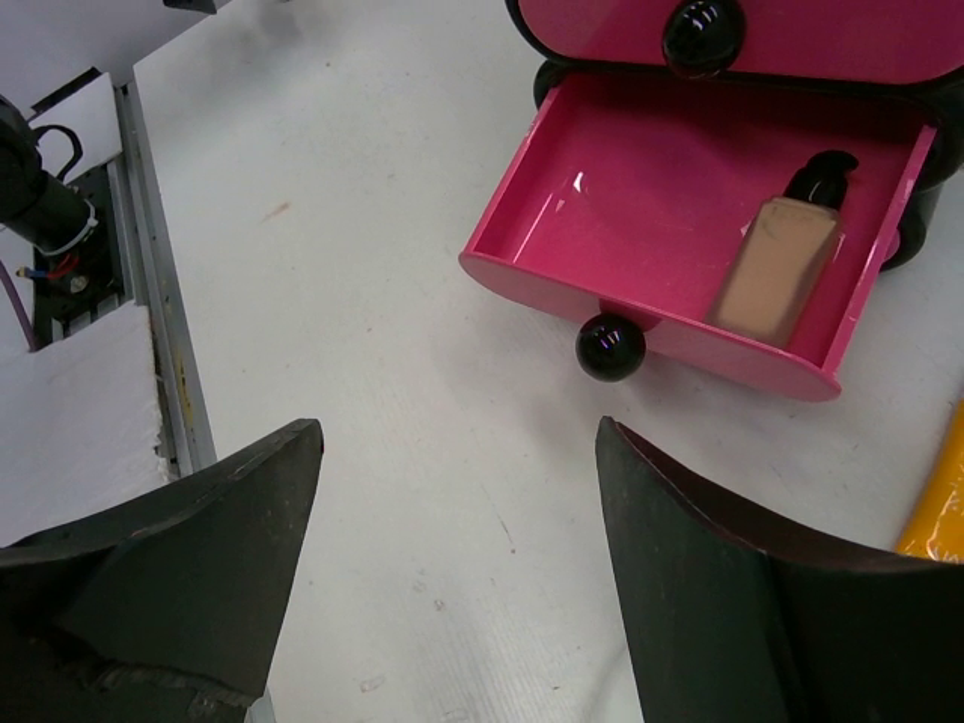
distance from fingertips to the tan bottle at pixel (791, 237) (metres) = 0.173
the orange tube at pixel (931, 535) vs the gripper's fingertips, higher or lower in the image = lower
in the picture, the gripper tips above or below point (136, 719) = above
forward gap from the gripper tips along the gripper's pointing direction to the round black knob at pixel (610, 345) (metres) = 0.086
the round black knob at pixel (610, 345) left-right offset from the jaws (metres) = right: 0.060
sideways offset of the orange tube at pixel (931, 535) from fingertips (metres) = right: 0.195
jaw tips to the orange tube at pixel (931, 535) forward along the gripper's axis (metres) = 0.021
